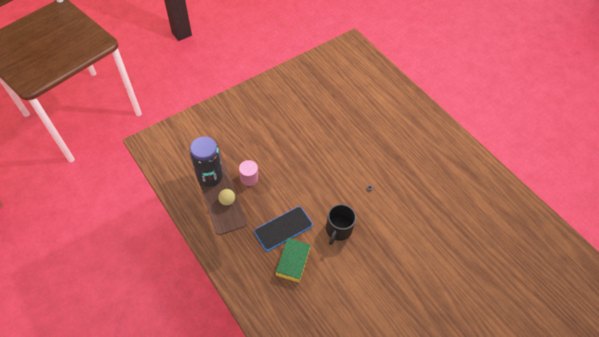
- Depth estimate for the mug at pixel (340, 220), please. Round it.
- I'd estimate 1.4 m.
- Tell me the distance between the camera and the ball at pixel (226, 196). Round it.
- I'd say 1.3 m.
- how far the phone at pixel (283, 228) from the spot at (236, 182)
Round it.
- Best guess: 0.2 m.
- Let me know the depth of the spot at (538, 159). Round it.
- Its depth is about 2.3 m.
- Tell me the distance between the camera and the spot at (236, 182). Round it.
- I'd say 1.5 m.
- Is the camera more than 0.73 m away from the sponge at pixel (293, 260)?
- yes
